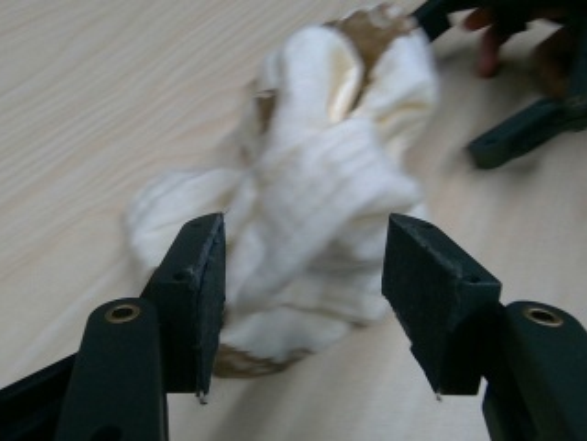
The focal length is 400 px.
[INFO] lens-to-spot at pixel (74, 256) distance: 0.15 m.
[INFO] sensor-to-spot at pixel (197, 103) distance: 0.22 m.
[INFO] distance between the spot at pixel (567, 217) and the spot at pixel (197, 103): 0.20 m.
[INFO] the spot at pixel (57, 199) camera distance: 0.17 m.
